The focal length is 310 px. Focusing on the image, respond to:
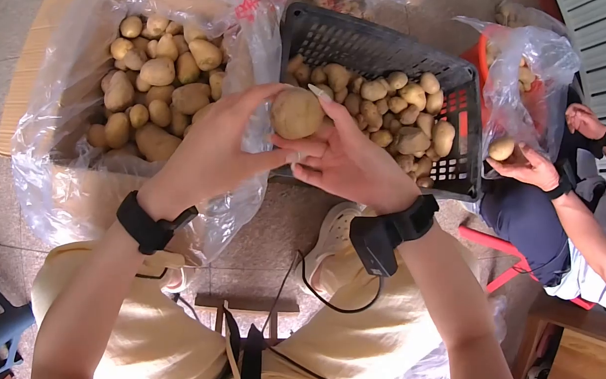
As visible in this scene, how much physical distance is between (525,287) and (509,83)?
1023 mm

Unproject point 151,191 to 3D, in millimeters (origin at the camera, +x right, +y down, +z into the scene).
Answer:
(-123, 1, 226)

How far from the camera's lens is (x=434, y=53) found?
0.61 meters

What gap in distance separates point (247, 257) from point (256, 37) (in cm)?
52.8

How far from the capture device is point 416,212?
288 mm

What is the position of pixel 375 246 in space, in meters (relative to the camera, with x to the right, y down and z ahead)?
(0.070, 0.055, 0.285)

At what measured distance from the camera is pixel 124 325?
276 mm

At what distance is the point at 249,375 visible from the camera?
0.40m

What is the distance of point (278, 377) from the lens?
1.353 ft

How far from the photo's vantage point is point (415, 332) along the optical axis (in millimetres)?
360

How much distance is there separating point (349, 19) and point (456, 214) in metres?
0.71

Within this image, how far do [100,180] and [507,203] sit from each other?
2.508 ft

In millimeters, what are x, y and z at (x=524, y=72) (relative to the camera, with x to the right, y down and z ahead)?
(718, -372, 730)

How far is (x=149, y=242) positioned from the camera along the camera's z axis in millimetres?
223

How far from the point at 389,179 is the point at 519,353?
5.105 feet

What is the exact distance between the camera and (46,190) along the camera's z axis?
396 mm

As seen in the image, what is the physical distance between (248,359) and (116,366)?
0.23 m

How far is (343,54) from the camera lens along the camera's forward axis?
68.3cm
